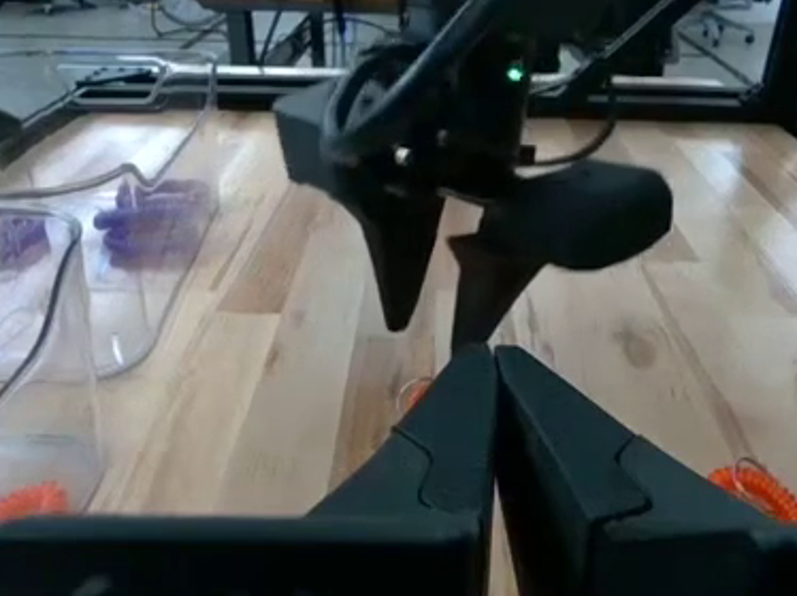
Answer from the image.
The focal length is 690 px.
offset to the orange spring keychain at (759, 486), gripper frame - 4.6 inches right, 4.8 inches down, 5.1 inches forward.
